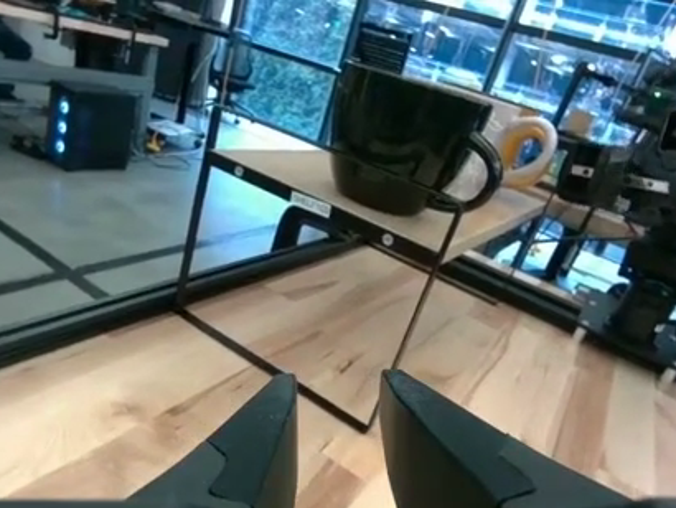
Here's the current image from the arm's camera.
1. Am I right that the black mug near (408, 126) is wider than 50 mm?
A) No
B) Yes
B) Yes
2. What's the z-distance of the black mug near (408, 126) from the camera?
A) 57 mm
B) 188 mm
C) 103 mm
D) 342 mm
D) 342 mm
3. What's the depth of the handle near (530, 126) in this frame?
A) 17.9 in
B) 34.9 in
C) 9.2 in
A) 17.9 in
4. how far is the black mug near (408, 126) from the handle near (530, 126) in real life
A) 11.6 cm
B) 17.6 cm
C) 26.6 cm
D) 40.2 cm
B) 17.6 cm
